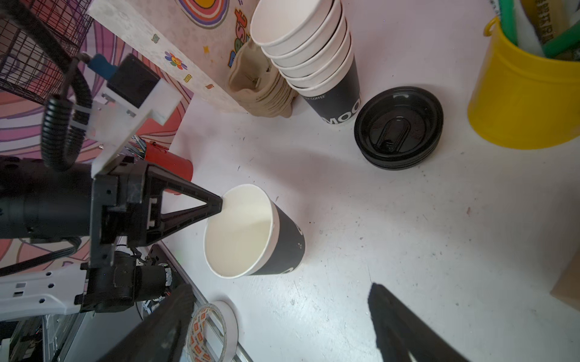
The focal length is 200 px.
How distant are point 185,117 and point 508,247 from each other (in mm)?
712

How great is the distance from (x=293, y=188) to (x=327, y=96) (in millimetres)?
148

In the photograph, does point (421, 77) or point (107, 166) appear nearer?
point (107, 166)

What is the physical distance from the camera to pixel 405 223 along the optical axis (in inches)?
9.72

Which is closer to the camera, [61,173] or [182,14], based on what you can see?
[61,173]

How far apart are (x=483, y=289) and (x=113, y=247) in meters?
0.336

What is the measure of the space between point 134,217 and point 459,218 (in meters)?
0.325

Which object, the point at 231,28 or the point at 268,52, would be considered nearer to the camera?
the point at 268,52

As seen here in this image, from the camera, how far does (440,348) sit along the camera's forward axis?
0.199ft

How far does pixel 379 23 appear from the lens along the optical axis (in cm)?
34.8

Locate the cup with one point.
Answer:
[251, 232]

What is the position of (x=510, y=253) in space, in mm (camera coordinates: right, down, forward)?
(222, 66, 195)

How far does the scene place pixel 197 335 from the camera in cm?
35.4

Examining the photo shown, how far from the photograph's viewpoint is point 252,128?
447 millimetres

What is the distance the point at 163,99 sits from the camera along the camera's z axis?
168 millimetres

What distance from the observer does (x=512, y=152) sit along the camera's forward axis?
0.703ft

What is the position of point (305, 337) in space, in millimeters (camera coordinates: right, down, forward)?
(35, 197, 272)

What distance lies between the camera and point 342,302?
260mm
